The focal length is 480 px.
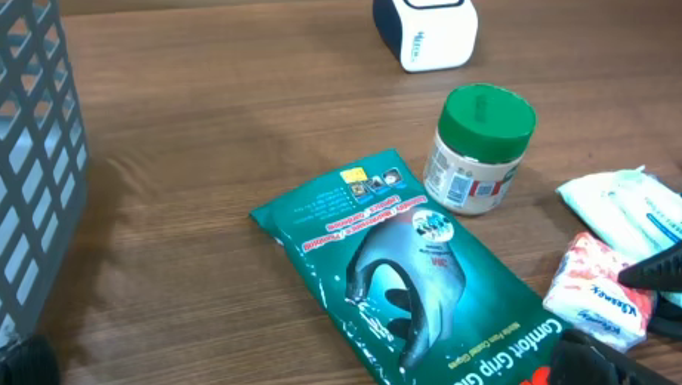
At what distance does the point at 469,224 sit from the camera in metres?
0.39

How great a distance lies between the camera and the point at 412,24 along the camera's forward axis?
505 mm

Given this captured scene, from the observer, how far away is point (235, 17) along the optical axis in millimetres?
603

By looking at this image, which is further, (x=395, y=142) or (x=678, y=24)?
(x=678, y=24)

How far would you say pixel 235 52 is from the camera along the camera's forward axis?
54.4 centimetres

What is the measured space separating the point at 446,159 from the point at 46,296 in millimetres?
292

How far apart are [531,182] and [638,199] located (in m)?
0.08

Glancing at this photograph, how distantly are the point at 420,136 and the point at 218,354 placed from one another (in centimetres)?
27.4

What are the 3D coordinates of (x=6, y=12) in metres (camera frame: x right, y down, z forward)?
(-0.160, -0.086, 0.216)

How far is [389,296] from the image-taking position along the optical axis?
0.32 metres

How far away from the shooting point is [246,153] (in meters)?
0.43

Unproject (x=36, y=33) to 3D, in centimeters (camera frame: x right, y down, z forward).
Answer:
(-16.7, -8.7, 24.9)

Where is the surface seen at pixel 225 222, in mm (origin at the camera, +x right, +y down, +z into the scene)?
(-90, 24, 370)

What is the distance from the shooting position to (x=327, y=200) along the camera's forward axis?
37.2 cm

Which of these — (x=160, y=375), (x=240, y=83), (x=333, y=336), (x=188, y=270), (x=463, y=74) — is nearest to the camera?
(x=160, y=375)

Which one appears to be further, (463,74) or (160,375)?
(463,74)

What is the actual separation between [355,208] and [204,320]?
138 millimetres

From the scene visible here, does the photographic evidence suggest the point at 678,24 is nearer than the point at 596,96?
No

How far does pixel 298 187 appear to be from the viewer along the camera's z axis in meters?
0.40

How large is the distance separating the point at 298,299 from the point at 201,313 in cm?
6.5

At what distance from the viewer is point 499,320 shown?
0.32 meters

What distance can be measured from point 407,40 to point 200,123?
0.766 feet

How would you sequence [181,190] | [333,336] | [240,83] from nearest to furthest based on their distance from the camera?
[333,336] → [181,190] → [240,83]
